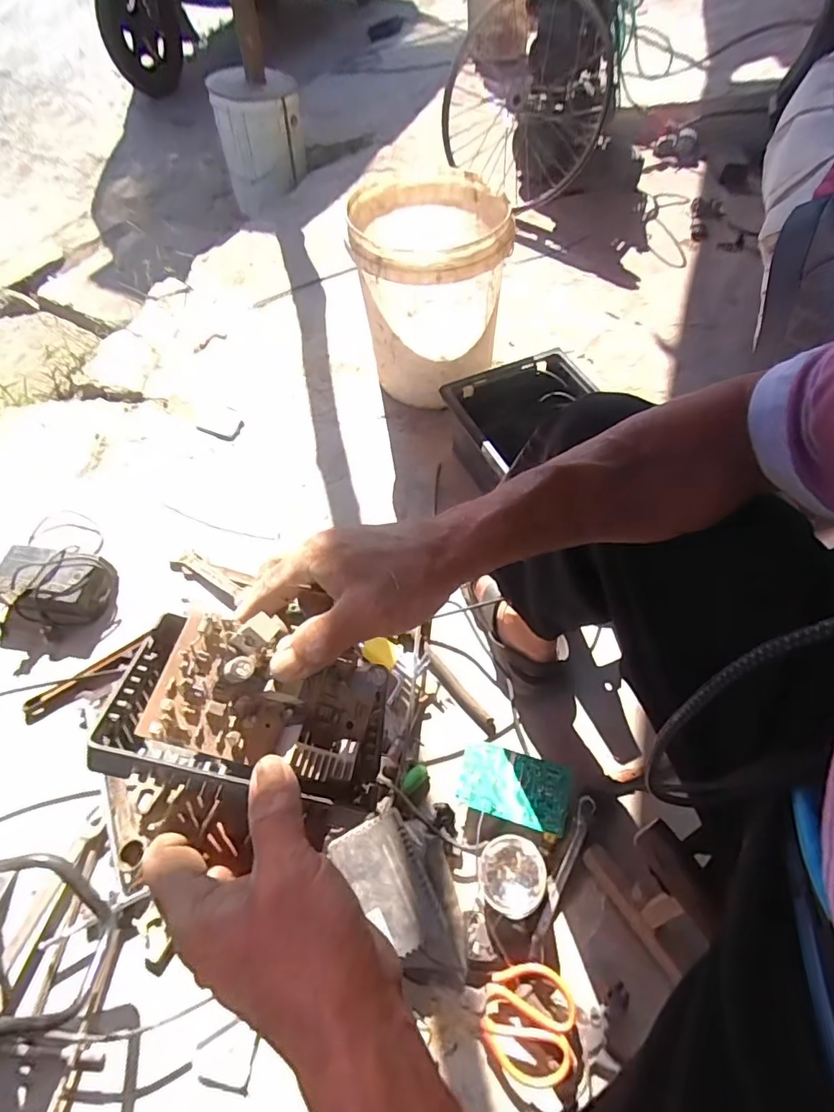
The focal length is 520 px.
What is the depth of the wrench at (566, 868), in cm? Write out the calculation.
Edges: (590, 796), (534, 956)
Real span across the line of sight ~ 22.1 cm
Span in pixels = sqrt((590 - 534)**2 + (956 - 796)**2) = 170 px
Distance from the camera = focal length * real span / span in pixels = 520 * 22.1 / 170 = 67.6 cm
